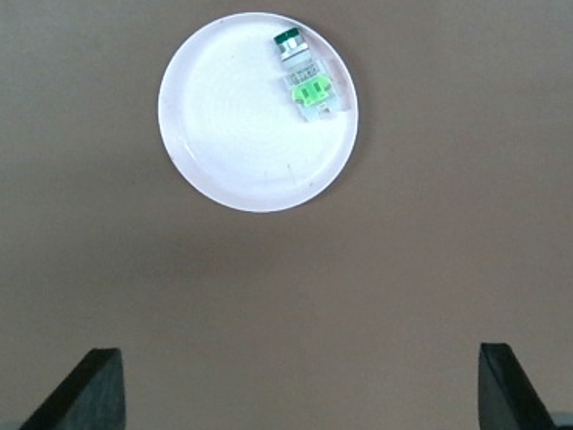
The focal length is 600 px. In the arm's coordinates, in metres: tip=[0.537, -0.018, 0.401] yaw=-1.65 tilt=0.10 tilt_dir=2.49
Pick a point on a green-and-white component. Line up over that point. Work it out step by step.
Green-and-white component: pixel (312, 89)
Going straight down, the gripper lands at: (355, 123)
Gap right in the image ≈ -0.037 m
Gap up in the image ≈ 0.033 m
Image right, in the arm's axes = (cos(yaw), sin(yaw)) = (cos(-1.65), sin(-1.65)) = (-0.079, -0.997)
Image up, in the arm's axes = (-sin(yaw), cos(yaw)) = (0.997, -0.079)
Move = gap right × image right + gap up × image up = -0.037 × (-0.079, -0.997) + 0.033 × (0.997, -0.079) = (0.036, 0.034) m
Target = tip + move = (0.537, -0.018) + (0.036, 0.034) = (0.573, 0.016) m
Distance to move = √(0.036² + 0.034²) = 0.050 m
Lined up already (within 0.02 m)? 0.050 ≥ 0.02, so no
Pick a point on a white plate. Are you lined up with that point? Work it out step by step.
White plate: pixel (239, 140)
Going straight down, the gripper lands at: (355, 123)
Gap right in the image ≈ -0.110 m
Gap up in the image ≈ -0.017 m
Image right, in the arm's axes = (cos(yaw), sin(yaw)) = (cos(-1.65), sin(-1.65)) = (-0.079, -0.997)
Image up, in the arm's axes = (-sin(yaw), cos(yaw)) = (0.997, -0.079)
Move = gap right × image right + gap up × image up = -0.110 × (-0.079, -0.997) + (-0.017) × (0.997, -0.079) = (-0.008, 0.111) m
Target = tip + move = (0.537, -0.018) + (-0.008, 0.111) = (0.529, 0.093) m
Distance to move = √((-0.008)² + 0.111²) = 0.111 m
Lined up (within 0.02 m)? 0.111 ≥ 0.02, so no
